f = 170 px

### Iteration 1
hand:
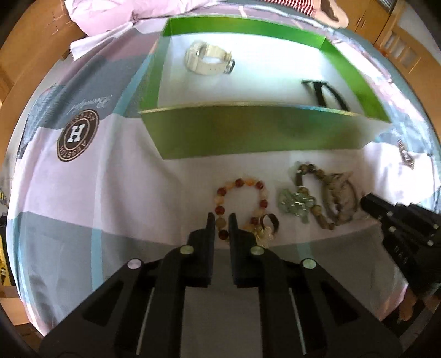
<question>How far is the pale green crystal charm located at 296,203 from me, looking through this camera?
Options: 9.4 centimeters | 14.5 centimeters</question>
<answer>14.5 centimeters</answer>
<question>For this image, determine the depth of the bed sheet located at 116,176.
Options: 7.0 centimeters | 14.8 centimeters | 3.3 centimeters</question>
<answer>14.8 centimeters</answer>

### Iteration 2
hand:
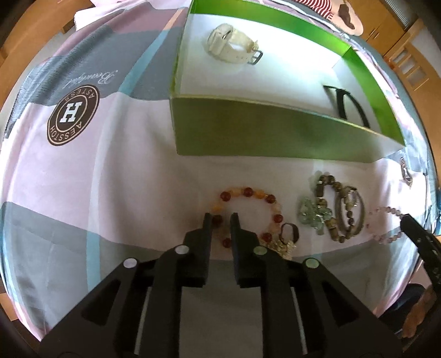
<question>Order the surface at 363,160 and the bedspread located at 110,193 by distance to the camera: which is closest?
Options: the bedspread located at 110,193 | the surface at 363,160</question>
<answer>the bedspread located at 110,193</answer>
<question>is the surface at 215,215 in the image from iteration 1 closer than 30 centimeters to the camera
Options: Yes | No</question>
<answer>Yes</answer>

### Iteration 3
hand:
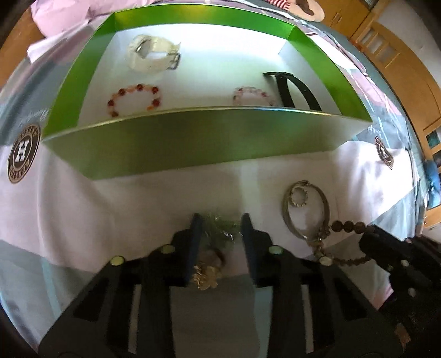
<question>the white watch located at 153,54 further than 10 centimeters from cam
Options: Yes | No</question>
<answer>Yes</answer>
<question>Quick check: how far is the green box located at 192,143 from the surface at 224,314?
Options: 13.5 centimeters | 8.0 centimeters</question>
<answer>13.5 centimeters</answer>
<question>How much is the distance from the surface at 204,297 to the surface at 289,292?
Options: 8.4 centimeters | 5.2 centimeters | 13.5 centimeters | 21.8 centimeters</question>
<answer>8.4 centimeters</answer>
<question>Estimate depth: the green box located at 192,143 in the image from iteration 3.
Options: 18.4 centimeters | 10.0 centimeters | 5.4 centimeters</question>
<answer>10.0 centimeters</answer>
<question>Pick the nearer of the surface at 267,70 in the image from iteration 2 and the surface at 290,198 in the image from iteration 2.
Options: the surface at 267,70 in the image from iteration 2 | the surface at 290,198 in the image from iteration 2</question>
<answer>the surface at 290,198 in the image from iteration 2</answer>
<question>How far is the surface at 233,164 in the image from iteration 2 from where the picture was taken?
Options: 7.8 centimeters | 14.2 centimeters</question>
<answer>14.2 centimeters</answer>
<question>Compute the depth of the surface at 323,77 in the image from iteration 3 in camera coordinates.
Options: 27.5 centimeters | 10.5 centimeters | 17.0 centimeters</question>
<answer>17.0 centimeters</answer>
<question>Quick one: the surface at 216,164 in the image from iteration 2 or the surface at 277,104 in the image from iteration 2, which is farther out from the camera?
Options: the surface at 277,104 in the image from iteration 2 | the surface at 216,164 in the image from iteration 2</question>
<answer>the surface at 216,164 in the image from iteration 2</answer>
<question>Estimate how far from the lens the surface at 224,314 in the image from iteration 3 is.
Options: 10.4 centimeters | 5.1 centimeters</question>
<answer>10.4 centimeters</answer>
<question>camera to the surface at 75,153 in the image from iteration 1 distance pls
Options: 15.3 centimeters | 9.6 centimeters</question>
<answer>15.3 centimeters</answer>
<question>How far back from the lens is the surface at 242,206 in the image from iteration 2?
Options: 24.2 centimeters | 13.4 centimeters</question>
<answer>13.4 centimeters</answer>
